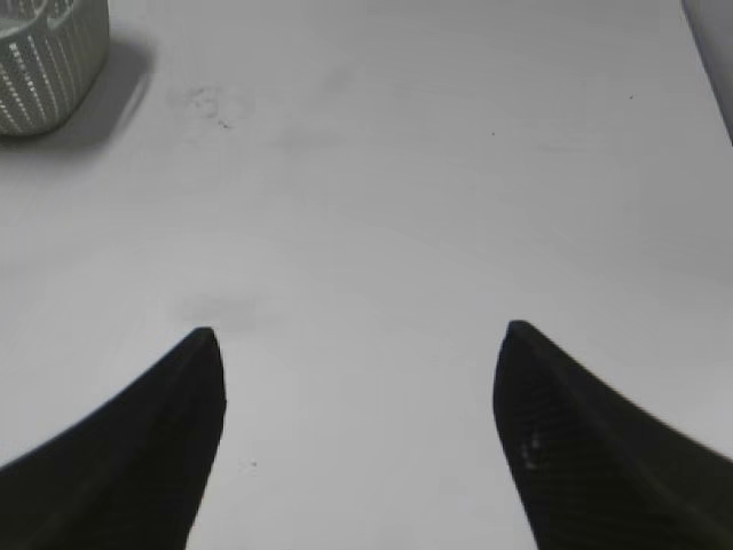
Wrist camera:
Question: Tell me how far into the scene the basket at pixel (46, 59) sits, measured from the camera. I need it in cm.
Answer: 35.6 centimeters

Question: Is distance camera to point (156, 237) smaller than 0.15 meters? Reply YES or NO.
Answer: NO

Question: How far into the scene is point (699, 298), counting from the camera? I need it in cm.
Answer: 35.7 centimeters

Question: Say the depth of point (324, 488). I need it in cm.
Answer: 28.0 centimeters

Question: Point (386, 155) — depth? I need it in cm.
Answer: 40.8 centimeters

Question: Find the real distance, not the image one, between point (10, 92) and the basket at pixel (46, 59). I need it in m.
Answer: 0.030 meters

